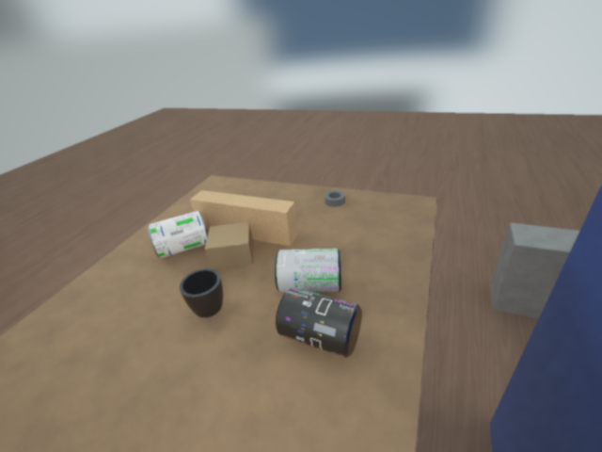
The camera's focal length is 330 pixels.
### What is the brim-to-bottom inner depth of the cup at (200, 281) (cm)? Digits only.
6

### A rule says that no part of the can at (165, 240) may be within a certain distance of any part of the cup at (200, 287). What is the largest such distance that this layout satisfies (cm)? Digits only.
13

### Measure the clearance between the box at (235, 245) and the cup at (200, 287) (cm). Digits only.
7

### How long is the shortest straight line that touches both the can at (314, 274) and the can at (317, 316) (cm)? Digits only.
2

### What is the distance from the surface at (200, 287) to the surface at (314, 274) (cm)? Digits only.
20

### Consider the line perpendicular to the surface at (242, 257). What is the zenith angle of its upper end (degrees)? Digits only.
90

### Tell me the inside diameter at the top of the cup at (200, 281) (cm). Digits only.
6

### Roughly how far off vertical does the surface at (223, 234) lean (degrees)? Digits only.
90

